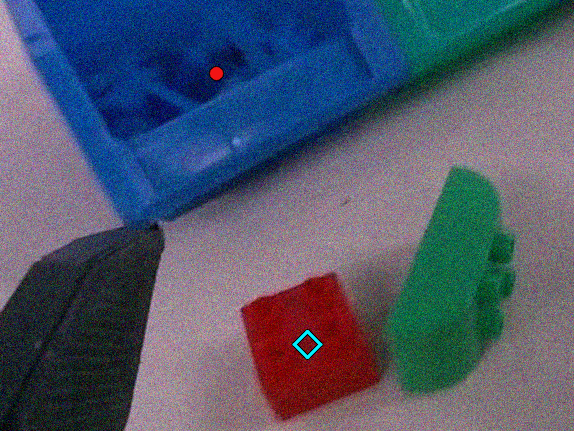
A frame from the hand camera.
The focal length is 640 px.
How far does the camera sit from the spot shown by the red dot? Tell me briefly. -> It's about 0.302 metres away.
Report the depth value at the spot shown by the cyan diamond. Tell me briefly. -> The depth is 0.183 metres.
